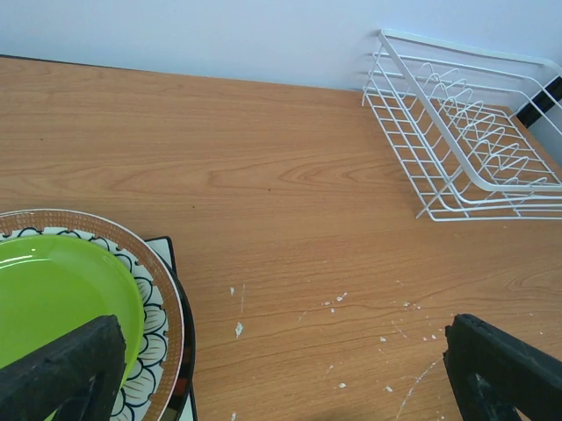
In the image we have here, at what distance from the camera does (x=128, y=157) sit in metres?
0.397

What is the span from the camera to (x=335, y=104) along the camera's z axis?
0.572 metres

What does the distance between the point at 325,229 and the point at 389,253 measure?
0.282 ft

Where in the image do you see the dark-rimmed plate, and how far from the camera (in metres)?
(187,360), 0.258 metres

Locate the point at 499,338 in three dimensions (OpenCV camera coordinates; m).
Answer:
(0.048, 0.028, 0.074)

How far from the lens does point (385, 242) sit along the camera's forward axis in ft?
1.415

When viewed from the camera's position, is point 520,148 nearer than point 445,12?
No

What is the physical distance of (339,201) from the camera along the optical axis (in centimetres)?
44.9

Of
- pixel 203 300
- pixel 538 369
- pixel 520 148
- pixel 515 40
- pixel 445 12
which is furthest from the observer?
pixel 520 148

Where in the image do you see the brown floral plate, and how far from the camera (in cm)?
[156, 303], 26.8 cm

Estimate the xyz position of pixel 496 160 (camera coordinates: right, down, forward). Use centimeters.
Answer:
(39.2, -9.1, 61.1)

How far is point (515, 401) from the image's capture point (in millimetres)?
67

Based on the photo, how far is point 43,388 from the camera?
0.212 ft

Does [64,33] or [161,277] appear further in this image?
[64,33]

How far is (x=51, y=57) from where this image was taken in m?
0.466

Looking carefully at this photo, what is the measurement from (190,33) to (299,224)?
310 mm

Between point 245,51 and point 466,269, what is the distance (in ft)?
1.442

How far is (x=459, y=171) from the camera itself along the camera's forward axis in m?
0.400

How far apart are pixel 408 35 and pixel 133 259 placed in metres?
0.532
